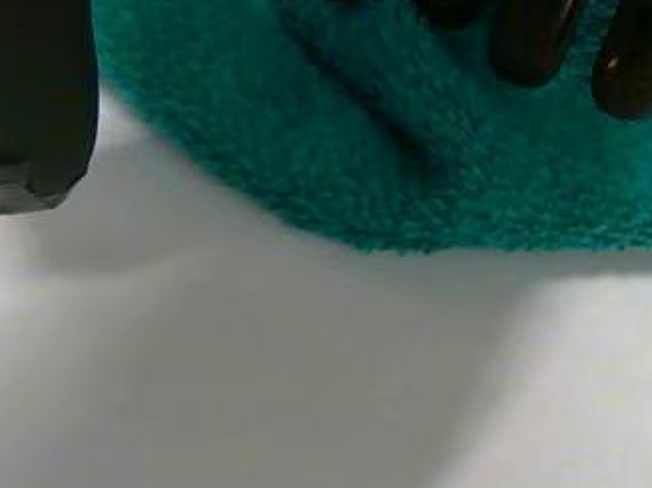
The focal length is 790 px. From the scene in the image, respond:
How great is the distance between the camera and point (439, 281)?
14.8 centimetres

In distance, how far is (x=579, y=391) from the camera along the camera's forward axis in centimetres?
14.1

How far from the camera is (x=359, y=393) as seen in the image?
0.436 ft

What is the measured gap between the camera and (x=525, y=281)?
153 millimetres

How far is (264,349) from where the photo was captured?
0.134 metres

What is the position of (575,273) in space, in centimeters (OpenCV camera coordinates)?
(5.0, 0.6, 15.7)

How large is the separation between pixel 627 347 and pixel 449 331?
0.123ft

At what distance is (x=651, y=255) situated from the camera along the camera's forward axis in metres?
0.168

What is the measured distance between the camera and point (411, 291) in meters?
0.146

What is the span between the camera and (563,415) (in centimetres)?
13.7

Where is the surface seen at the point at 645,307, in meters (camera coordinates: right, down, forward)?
(0.066, 0.013, 0.161)
